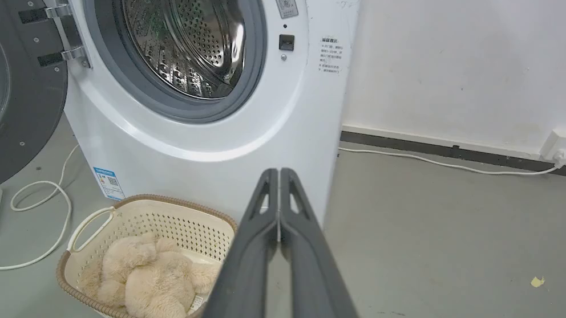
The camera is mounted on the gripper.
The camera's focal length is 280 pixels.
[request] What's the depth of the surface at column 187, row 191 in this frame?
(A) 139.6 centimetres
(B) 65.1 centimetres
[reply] B
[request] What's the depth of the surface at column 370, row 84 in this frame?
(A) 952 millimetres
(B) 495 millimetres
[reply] A
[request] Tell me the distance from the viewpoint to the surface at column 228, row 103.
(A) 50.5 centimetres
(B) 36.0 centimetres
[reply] A
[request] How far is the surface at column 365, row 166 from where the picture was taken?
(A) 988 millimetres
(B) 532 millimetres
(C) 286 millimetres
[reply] A
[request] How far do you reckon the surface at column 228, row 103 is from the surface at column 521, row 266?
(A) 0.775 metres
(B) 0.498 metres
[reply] A
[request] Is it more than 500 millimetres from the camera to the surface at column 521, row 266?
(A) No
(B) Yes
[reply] B
